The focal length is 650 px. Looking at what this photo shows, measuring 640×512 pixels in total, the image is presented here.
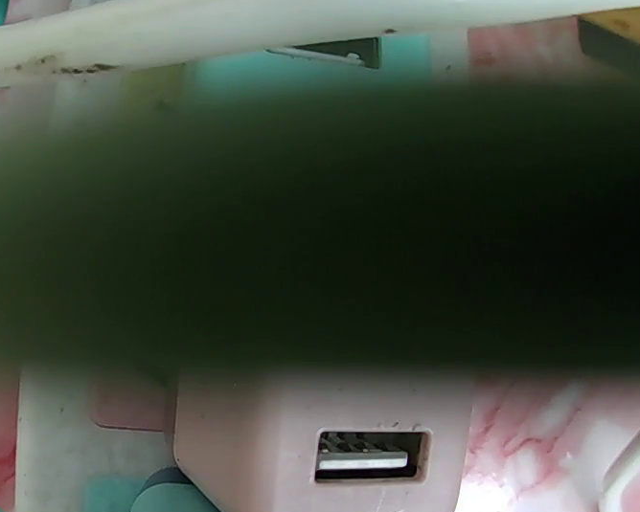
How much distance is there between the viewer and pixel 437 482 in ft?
0.208

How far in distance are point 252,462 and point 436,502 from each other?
2.0 cm

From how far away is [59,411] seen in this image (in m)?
0.096

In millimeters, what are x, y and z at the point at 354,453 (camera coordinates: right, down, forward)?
(4, 19, 62)

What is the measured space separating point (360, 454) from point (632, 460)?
147 mm

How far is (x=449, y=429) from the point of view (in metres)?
0.064

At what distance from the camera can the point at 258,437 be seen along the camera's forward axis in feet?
0.199

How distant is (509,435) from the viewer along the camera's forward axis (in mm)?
155

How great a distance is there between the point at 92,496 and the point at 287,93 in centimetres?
7.2

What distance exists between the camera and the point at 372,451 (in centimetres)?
6.2

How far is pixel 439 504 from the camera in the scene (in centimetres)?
6.3

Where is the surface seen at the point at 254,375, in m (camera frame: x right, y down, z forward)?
(-0.006, 0.012, 0.062)

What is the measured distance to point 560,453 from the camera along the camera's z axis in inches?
6.32

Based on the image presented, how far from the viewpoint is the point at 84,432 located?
0.096 m

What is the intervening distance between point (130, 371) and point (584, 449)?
0.128 meters

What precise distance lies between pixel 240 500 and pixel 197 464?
1.4cm

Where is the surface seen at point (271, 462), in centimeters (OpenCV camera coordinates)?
(-0.4, 2.0, 6.0)
